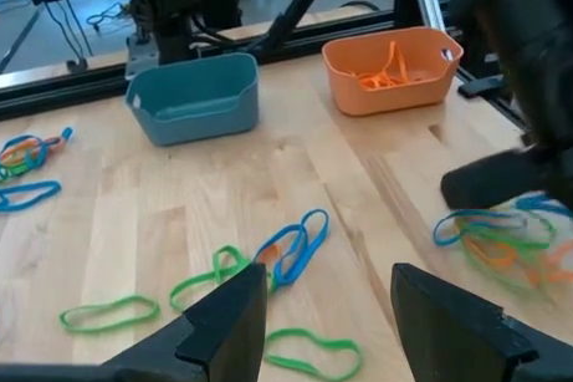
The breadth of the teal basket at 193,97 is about 14 cm.
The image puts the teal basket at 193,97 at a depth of 53 cm.
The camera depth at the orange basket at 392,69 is 53 cm.
